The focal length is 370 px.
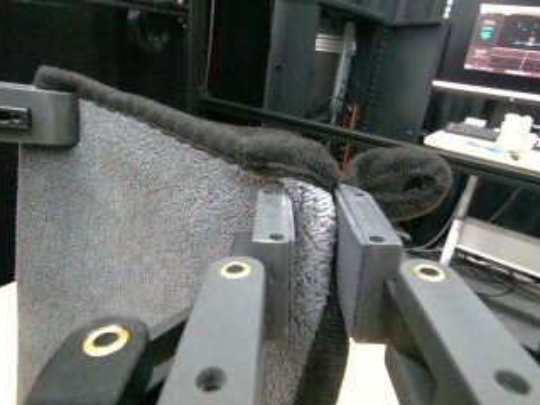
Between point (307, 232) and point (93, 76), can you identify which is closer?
point (307, 232)

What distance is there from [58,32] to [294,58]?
2.689 ft

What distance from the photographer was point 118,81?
1369mm

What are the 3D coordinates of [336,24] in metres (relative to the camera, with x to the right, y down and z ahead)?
(0.341, -0.912, 1.859)

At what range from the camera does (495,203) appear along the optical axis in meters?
1.648

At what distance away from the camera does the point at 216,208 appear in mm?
120

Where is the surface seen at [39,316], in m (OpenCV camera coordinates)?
(-0.120, 0.059, 0.193)

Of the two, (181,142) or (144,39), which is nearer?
(181,142)

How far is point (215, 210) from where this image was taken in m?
0.121

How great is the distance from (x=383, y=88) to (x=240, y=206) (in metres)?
1.784

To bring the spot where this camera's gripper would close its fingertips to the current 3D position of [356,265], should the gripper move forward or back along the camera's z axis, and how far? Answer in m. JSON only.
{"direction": "back", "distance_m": 0.035}

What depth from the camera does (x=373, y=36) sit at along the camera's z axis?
1771 millimetres

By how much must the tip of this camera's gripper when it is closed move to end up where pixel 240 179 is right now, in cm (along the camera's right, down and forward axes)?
(-2.1, -1.3, 0.2)

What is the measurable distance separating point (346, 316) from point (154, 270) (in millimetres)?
87

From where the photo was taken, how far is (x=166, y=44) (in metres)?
1.420

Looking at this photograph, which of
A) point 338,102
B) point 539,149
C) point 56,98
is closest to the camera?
point 56,98

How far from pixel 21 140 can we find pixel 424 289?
0.593ft

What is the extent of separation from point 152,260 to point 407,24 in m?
1.729

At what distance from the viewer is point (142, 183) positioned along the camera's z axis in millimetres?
154

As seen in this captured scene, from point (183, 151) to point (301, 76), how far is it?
1490 mm

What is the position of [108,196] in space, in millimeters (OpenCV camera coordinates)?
(-73, -3, 168)

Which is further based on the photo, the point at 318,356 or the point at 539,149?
the point at 539,149

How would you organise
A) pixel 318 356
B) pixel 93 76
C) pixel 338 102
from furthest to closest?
pixel 338 102 → pixel 93 76 → pixel 318 356

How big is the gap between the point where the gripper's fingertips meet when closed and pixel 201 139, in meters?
0.049

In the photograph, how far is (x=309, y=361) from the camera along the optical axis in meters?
0.088

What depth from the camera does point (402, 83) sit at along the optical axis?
1560mm

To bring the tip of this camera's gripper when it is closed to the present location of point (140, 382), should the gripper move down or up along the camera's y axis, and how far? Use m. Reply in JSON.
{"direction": "down", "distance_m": 0.020}
